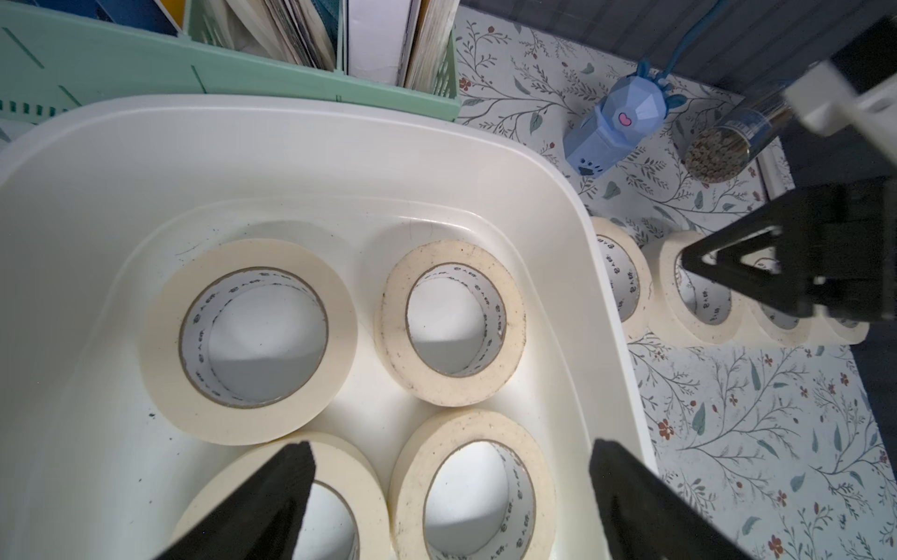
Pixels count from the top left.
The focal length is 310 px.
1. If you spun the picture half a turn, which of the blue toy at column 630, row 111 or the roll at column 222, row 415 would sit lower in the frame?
the blue toy
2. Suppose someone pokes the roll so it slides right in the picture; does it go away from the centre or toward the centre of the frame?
toward the centre
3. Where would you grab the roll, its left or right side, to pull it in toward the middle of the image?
right
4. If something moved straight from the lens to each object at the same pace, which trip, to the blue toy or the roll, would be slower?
the blue toy
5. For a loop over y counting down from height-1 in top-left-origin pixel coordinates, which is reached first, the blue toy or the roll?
the roll
